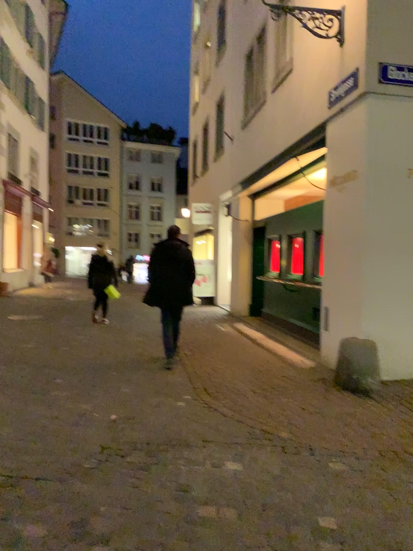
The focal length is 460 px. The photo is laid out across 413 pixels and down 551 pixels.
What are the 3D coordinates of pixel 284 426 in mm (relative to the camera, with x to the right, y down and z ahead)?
(600, 1201, 3508)

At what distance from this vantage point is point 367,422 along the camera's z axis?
367cm

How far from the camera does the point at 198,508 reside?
2.33 meters

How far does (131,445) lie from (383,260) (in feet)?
10.4

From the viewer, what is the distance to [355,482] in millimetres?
2686

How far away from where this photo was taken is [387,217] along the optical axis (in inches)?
187

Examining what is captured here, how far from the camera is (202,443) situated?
3137 millimetres

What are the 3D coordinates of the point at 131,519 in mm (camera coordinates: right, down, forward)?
(-362, 1210, 2223)

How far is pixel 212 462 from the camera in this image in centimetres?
285

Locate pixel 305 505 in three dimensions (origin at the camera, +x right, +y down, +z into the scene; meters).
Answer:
(0.52, 1.24, 2.40)

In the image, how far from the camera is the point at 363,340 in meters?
4.84

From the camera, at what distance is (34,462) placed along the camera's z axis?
2.74 meters

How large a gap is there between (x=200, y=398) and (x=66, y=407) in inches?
45.8

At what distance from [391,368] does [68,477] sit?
343 centimetres

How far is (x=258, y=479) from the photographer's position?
8.69ft
